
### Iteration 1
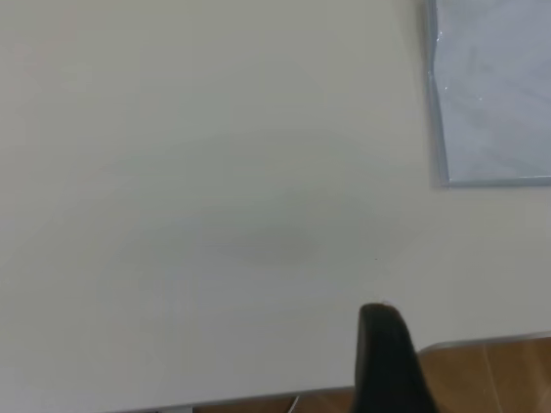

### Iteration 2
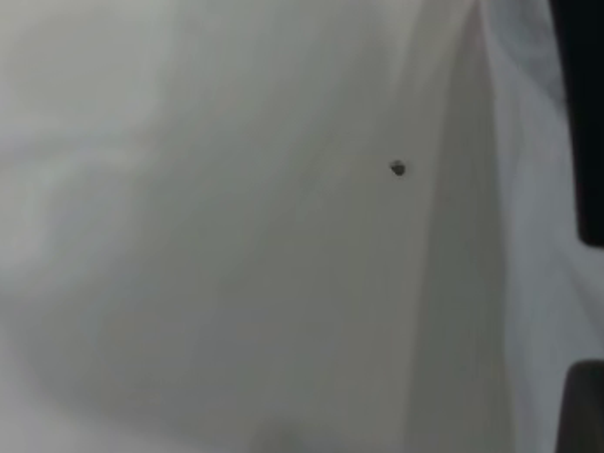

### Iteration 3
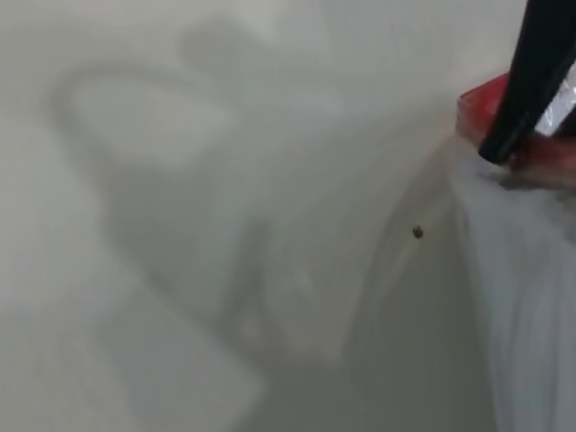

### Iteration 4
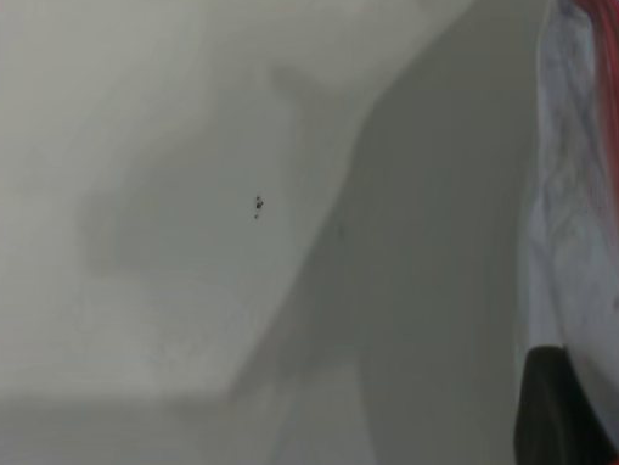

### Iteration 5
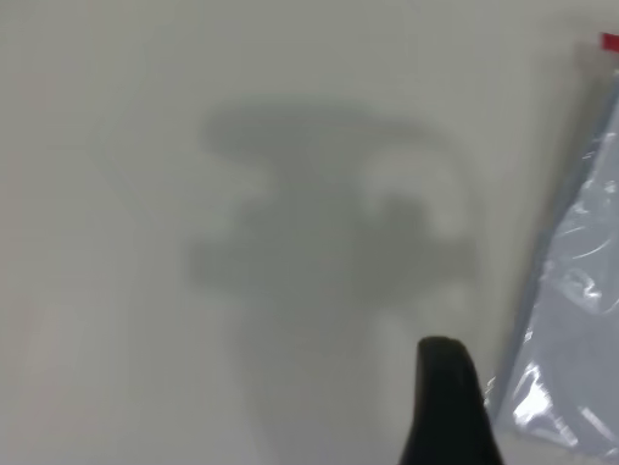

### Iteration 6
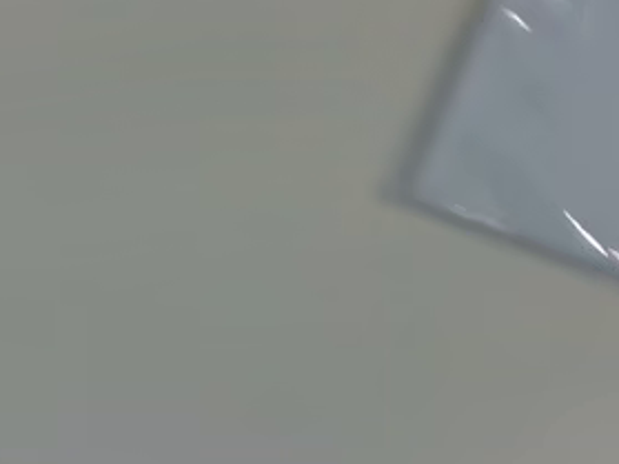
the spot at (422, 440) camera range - 55.8 centimeters
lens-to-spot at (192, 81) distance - 60.5 centimeters
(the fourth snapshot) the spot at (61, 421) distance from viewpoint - 21.9 centimeters
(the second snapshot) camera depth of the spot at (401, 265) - 29.9 centimeters
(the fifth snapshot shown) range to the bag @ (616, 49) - 42.0 centimeters
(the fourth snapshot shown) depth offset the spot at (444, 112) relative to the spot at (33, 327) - 5.4 centimeters
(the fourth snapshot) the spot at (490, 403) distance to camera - 25.2 centimeters
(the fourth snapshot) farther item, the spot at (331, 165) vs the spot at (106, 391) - the spot at (331, 165)
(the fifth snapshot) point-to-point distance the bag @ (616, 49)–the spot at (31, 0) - 33.7 centimeters
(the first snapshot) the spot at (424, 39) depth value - 58.4 centimeters
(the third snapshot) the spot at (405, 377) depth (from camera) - 29.4 centimeters
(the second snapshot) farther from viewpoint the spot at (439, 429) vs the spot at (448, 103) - the spot at (448, 103)
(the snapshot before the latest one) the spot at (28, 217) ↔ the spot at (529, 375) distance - 30.8 centimeters
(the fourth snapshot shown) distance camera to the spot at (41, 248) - 23.1 centimeters
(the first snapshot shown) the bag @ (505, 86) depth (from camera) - 55.8 centimeters
